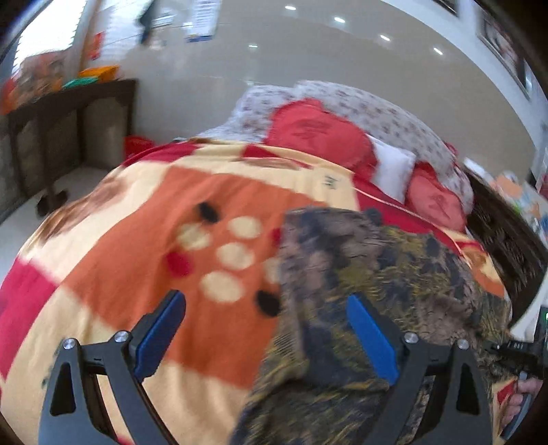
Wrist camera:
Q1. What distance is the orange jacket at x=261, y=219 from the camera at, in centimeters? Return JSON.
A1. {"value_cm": null}

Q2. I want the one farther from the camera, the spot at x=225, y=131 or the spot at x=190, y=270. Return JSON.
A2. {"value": "spot at x=225, y=131"}

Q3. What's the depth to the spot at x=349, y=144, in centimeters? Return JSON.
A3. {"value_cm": 60.7}

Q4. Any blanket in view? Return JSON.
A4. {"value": true}

